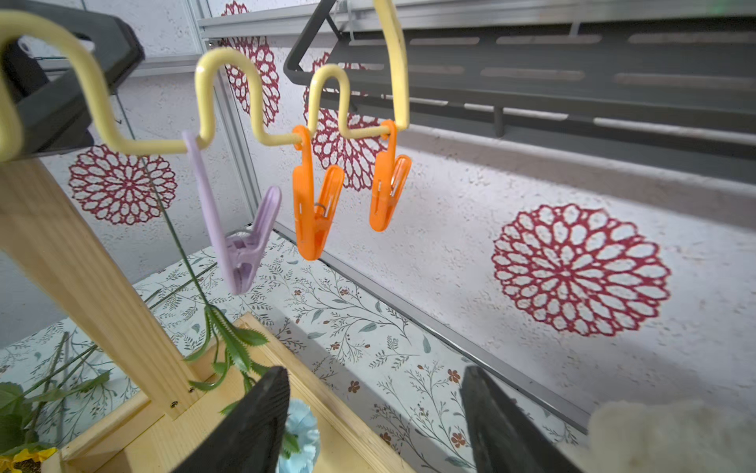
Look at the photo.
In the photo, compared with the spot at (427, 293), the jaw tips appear lower.
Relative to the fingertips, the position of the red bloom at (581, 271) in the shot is higher.
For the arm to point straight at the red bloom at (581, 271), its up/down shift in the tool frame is 0.088 m down.
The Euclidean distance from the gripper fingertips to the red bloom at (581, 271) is 0.320 m.
